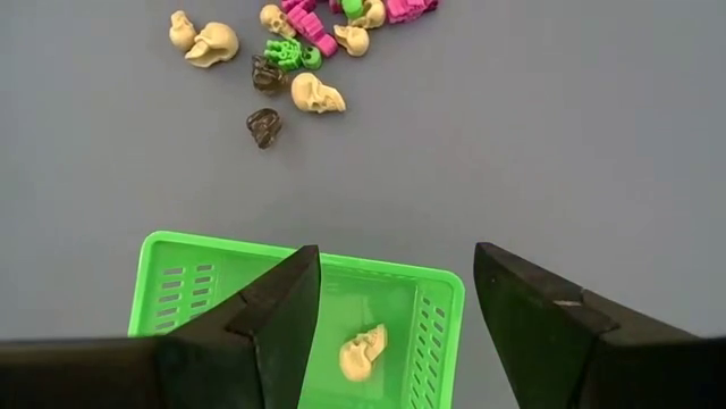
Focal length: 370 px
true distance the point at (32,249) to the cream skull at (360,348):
22.6 centimetres
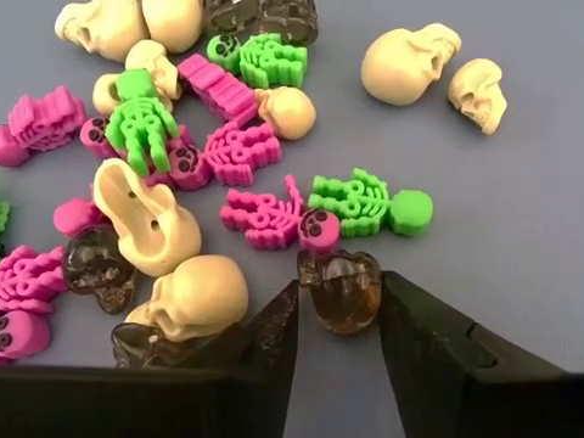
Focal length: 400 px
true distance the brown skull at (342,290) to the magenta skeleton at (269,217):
3.0 centimetres
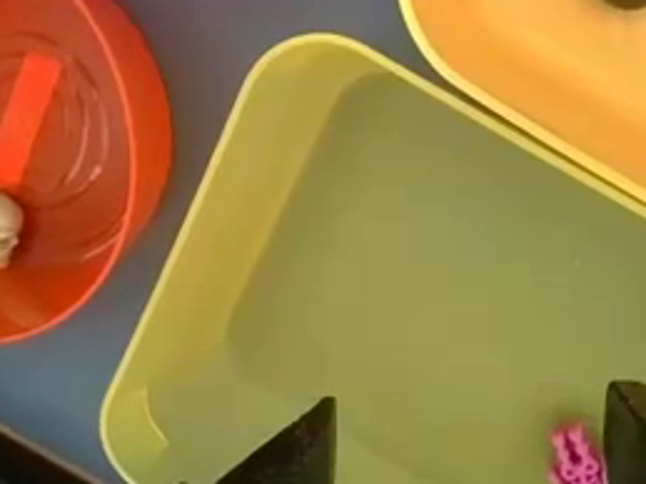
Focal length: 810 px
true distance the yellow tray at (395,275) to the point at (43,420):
14.5 centimetres
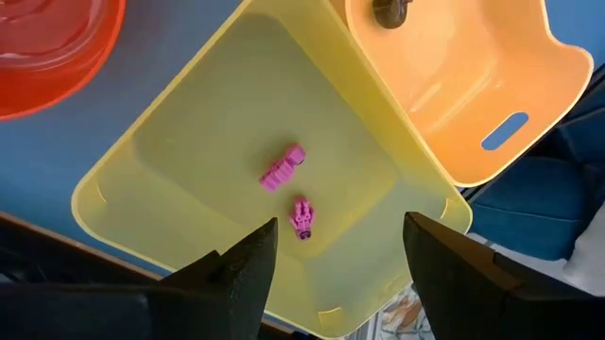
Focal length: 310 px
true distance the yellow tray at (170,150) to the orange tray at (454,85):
19.5 centimetres
